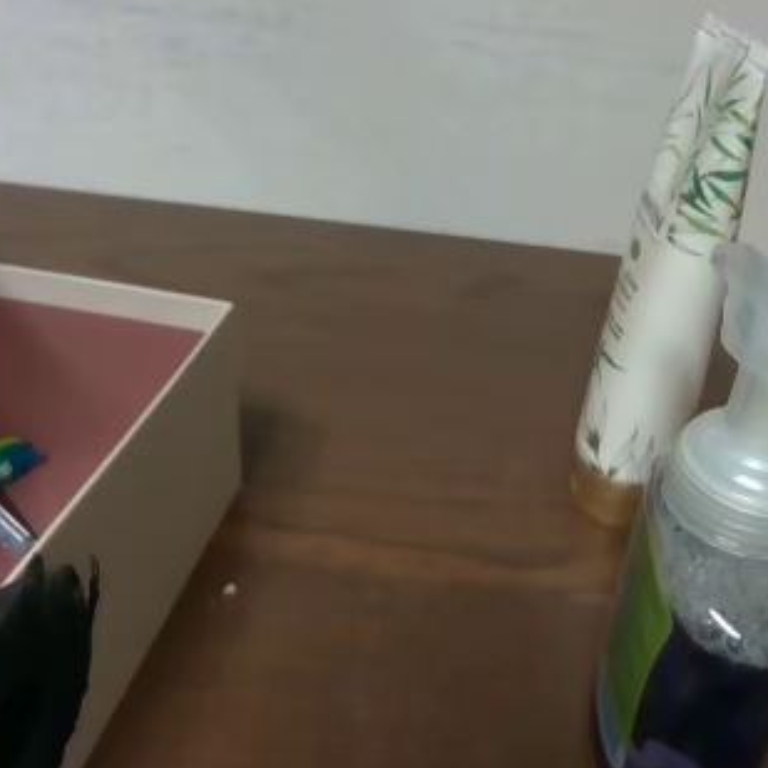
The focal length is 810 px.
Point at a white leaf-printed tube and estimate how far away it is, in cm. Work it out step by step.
Position in the image: (647, 374)
Edge pixels: (605, 523), (743, 35)
Apparent size = √((743 − 605)² + (523 − 35)²) = 507 px
Physical size ≈ 20.5 cm
Depth = focal length × physical size / apparent size = 810 × 20.5 / 507 = 32.8 cm
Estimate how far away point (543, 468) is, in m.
0.389
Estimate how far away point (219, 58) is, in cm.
54.8
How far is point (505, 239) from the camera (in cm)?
61.0
